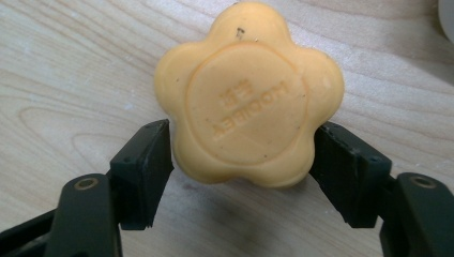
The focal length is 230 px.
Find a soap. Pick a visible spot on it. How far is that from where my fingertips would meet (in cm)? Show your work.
Where the fingertips would meet: pixel (245, 141), depth: about 11.2 cm
Soap: pixel (250, 88), depth: about 6.9 cm
Forward = object depth - fingertip depth = 6.9 - 11.2 = -4.3 cm
Right of the fingertips: about -0.2 cm
Down from the fingertips: about -1.8 cm
Total distance = sqrt(forward^2 + right^2 + down^2) = sqrt((-4.3)^2 + (-0.2)^2 + (-1.8)^2) = 4.7 cm
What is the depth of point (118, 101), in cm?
11.1
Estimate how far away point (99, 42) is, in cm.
10.7
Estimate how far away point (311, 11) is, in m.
0.098
